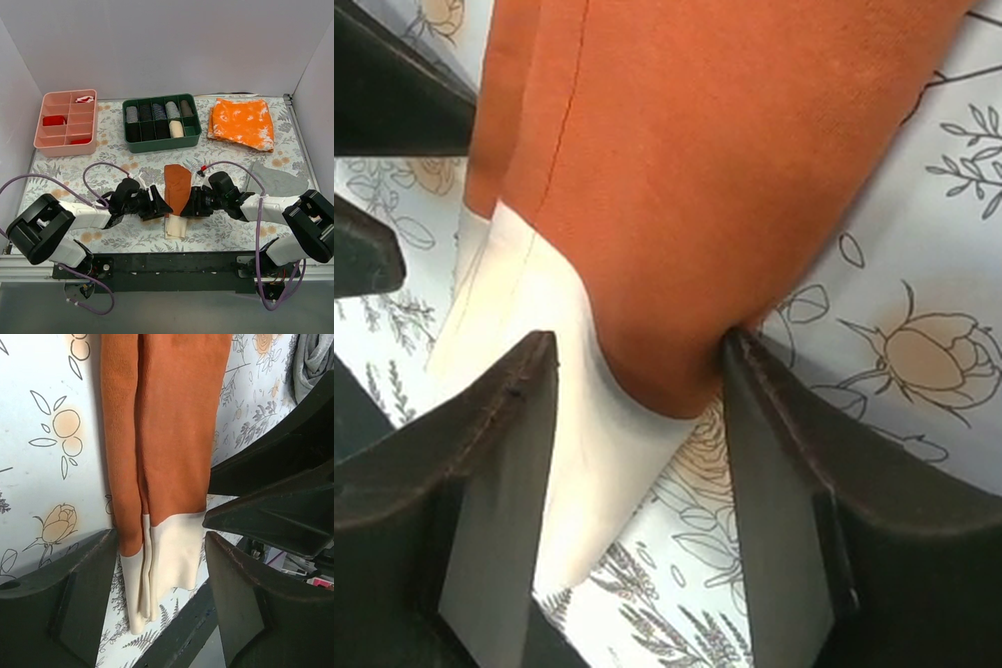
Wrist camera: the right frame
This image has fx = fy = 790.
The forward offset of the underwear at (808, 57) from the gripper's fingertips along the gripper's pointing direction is 1.1 cm.
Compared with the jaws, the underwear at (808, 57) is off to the right.
